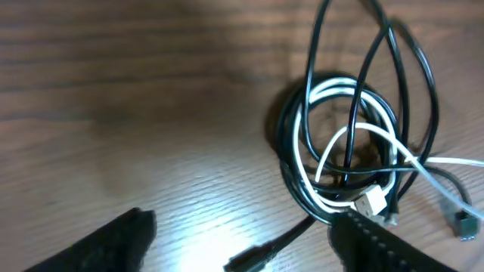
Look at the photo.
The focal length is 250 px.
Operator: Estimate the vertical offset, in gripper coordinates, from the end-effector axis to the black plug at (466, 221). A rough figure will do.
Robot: 0.08 metres down.
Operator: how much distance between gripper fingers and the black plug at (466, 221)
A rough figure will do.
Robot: Roughly 0.22 metres.
